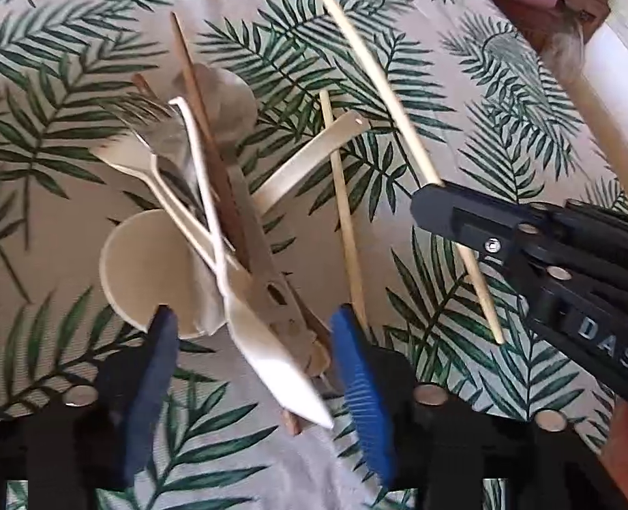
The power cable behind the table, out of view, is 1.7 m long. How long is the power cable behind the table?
The power cable is 1.7 m long.
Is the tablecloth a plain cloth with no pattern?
No, it is printed with a pattern.
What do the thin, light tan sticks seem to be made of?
They seem to be made of wood or bamboo.
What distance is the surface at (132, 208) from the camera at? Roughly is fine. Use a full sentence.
The surface at (132, 208) lies at roughly 174 millimeters from the camera.
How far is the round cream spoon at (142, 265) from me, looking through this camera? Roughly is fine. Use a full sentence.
In this image, the depth of the round cream spoon at (142, 265) is roughly 144 millimeters.
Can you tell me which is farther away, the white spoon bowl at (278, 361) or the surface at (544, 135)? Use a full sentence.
Given the white spoon bowl at (278, 361) and the surface at (544, 135), the farther one from the lens is the surface at (544, 135).
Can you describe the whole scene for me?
A jumbled pile of utensils, including forks, a round cream spoon and thin sticks, lies on a pale cloth printed with green leaves. Two blue-padded gripper fingers are at the bottom of the view. A black mechanical arm reaches in from the right.
